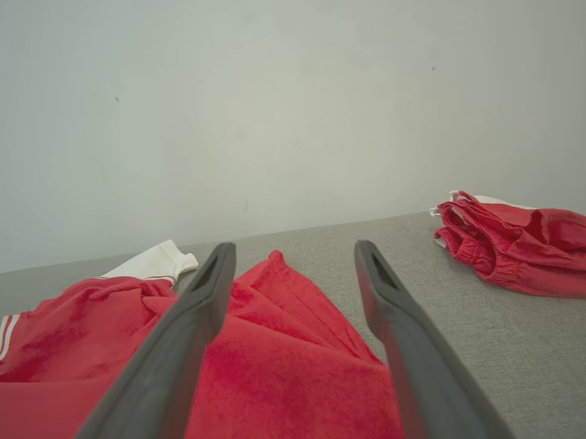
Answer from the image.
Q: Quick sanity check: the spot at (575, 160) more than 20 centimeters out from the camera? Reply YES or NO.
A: YES
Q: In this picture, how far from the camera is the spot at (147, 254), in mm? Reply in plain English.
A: Relative to the camera, the spot at (147, 254) sits at a depth of 405 millimeters.
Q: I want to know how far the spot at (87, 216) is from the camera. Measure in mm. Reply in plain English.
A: From where the picture was taken, the spot at (87, 216) is about 645 millimeters away.
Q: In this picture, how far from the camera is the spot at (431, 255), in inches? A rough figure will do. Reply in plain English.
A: The estimated depth of the spot at (431, 255) from the camera is 13 inches.
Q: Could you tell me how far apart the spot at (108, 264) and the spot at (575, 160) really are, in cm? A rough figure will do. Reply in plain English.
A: The direct distance between the spot at (108, 264) and the spot at (575, 160) works out to 84 centimeters.
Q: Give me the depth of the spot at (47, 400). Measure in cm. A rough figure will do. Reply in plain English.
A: The spot at (47, 400) lies at roughly 21 centimeters from the camera.
